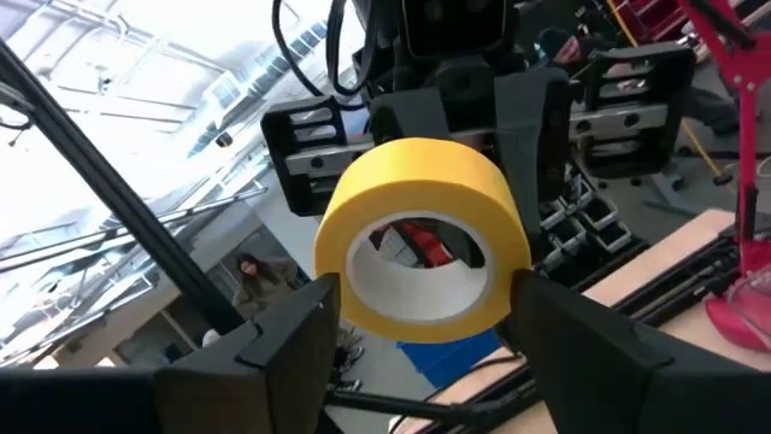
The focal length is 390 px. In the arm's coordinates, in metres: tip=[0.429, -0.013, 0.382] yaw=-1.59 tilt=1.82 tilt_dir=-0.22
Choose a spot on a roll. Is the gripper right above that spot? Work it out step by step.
Roll: at (421, 206)
Where the gripper would land: (423, 285)
Offset right in the image: about 0.012 m
Offset up in the image: about -0.012 m, after correcting for the viewing angle (in raw pixels, the point is above the landing spot)
Image right, in the arm's axes = (cos(yaw), sin(yaw)) = (cos(-1.59), sin(-1.59)) = (-0.019, -1.000)
Image up, in the arm's axes = (-sin(yaw), cos(yaw)) = (1.000, -0.019)
Move = offset right * image right + offset up * image up = 0.012 * (-0.019, -1.000) + (-0.012) * (1.000, -0.019) = (-0.012, -0.012) m
Goal = tip + move = (0.429, -0.013) + (-0.012, -0.012) = (0.417, -0.025) m
Distance to move = sqrt((-0.012)^2 + (-0.012)^2) = 0.017 m
Lined up (within 0.02 m)? 0.017 < 0.02, so yes
